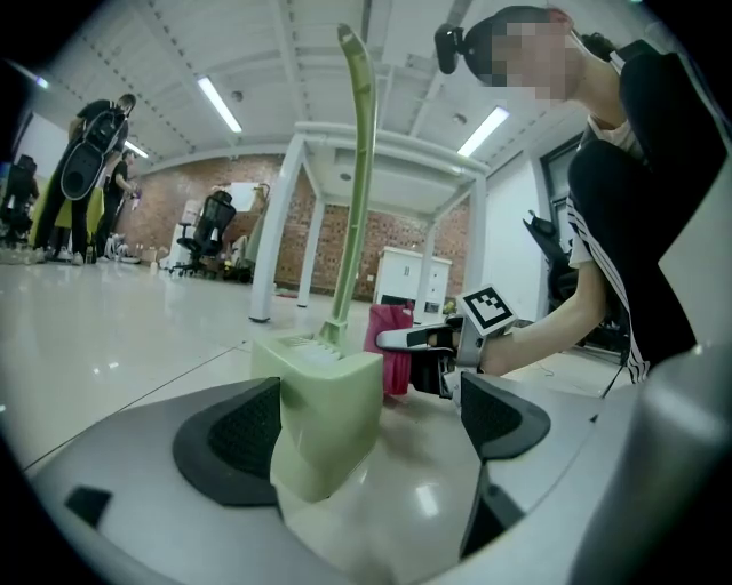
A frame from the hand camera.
> What depth would a depth sensor at the camera report for the spot at (445, 182)? Use feet.
Around 2.0ft
> Say the depth of the spot at (301, 235). Use feet.
Around 8.6ft
> distance camera the spot at (281, 146)
Use feet.
Around 8.2ft
> Could you estimate how far the spot at (303, 200) is from the camera? Use feet.
Around 8.6ft
